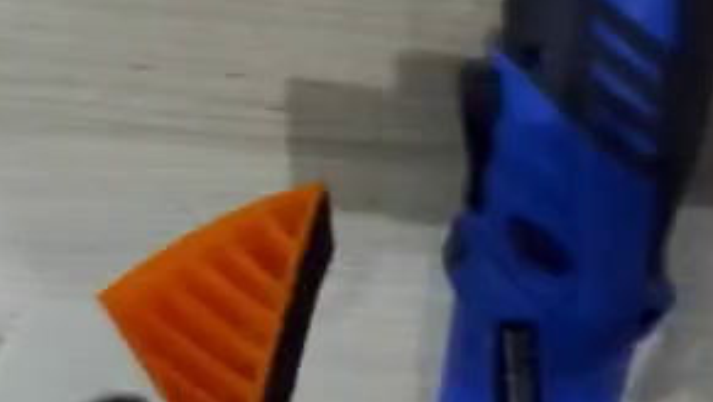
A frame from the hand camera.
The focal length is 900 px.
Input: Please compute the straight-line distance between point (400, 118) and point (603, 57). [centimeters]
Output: 7.1
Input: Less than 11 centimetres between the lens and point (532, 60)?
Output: No.
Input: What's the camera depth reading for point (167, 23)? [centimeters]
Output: 24.5
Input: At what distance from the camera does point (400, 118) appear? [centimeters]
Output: 24.0
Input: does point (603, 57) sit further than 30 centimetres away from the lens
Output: No.
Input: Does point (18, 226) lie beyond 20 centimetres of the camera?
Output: Yes.
